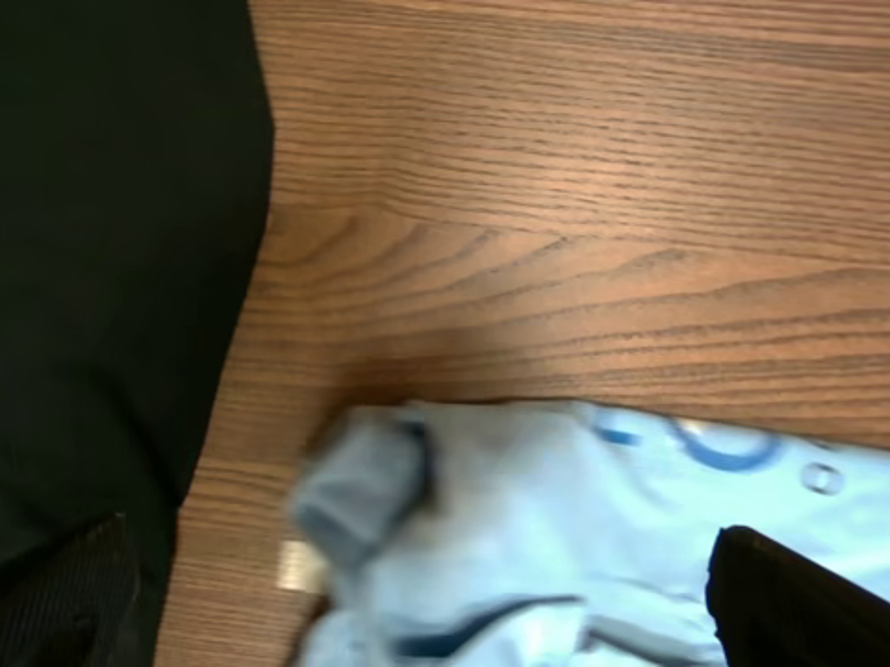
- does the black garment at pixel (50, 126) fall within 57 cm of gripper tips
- yes
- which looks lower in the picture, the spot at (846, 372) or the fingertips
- the fingertips
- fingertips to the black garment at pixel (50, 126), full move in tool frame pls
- left 16.3 cm, up 3.9 cm, forward 20.1 cm
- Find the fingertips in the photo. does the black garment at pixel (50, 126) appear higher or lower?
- higher
